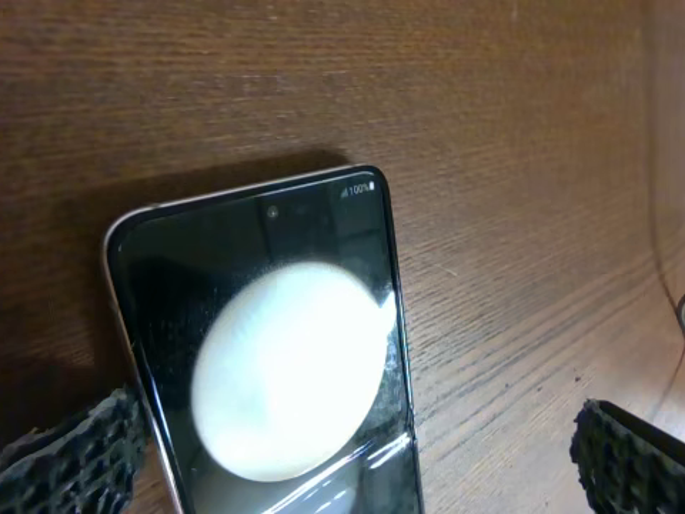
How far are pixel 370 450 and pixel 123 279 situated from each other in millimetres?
84

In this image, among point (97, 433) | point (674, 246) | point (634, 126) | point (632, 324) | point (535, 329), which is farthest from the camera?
point (674, 246)

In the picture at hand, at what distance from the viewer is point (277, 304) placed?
10.8 centimetres

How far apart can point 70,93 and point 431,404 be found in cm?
13.9

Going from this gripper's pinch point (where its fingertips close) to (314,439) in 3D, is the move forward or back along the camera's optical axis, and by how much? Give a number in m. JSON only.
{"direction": "forward", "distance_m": 0.025}

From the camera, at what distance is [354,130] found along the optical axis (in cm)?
13.1

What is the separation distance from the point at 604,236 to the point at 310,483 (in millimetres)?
196

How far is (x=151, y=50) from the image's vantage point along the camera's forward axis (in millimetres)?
98

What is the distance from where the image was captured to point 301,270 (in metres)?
0.112

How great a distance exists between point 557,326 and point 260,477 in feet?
0.526

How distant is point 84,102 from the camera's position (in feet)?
0.302

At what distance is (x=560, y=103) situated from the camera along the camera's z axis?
19.4 cm

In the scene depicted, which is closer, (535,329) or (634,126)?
(535,329)

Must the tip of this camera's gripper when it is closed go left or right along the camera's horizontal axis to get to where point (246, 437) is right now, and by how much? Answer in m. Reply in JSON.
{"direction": "left", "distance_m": 0.027}

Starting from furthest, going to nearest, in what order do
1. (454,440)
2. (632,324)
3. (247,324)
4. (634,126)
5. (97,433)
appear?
1. (632,324)
2. (634,126)
3. (454,440)
4. (247,324)
5. (97,433)

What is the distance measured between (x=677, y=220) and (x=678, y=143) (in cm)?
5.1

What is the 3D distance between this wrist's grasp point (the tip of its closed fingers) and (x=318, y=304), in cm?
3.2

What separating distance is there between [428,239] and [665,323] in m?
0.255

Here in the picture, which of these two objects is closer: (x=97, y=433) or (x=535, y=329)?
(x=97, y=433)

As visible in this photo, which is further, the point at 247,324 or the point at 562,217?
the point at 562,217

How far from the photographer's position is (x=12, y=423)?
0.298 ft

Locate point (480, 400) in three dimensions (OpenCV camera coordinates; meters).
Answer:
(0.055, 0.058, 0.183)

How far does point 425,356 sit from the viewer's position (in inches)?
6.28

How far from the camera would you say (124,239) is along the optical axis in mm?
89

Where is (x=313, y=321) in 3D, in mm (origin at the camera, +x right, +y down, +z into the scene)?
(-7, 16, 115)

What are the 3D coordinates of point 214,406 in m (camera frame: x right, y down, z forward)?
(-0.028, 0.033, 0.102)

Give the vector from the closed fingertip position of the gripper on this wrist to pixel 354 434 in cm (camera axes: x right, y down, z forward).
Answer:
(-0.1, 1.6, 3.4)
